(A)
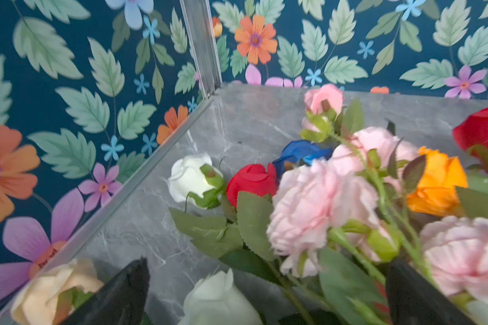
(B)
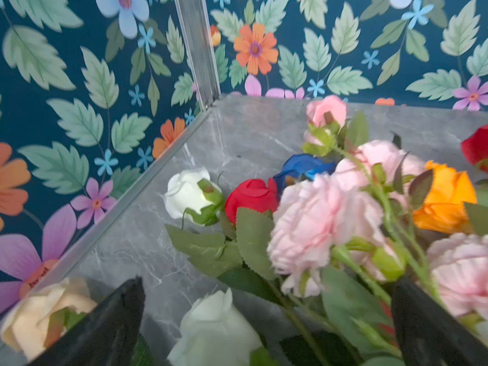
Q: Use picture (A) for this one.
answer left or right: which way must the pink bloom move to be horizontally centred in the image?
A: left
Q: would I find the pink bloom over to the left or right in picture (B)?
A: right
